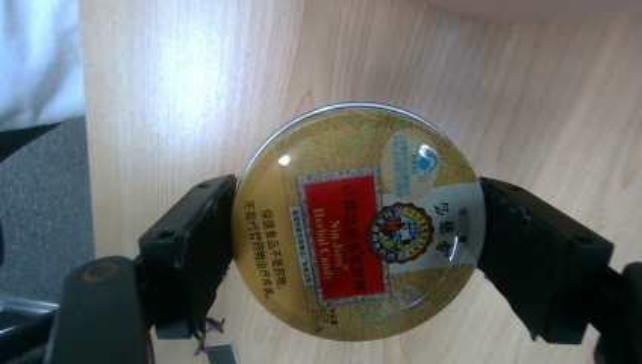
Which object lies further away from the lens, the spot at [496, 319] or the spot at [356, 334]? -> The spot at [496, 319]
What's the camera depth reading for the spot at [44, 41] in mm? -> 195 mm
Tell me how far into the scene the round gold candy tin @ [344, 250] sits, measured from the camera. Answer in mm. -> 86 mm
What's the range from the camera to the spot at [241, 113] in mm? -> 194 mm
Looking at this photo, what's the depth of the spot at [52, 281] in mm? -> 968 mm
Could you estimate how far the spot at [91, 44] is from the camera in mm? -> 177 mm
Tell me the distance from the viewpoint to the spot at [190, 99]. Answer in mm. -> 190 mm
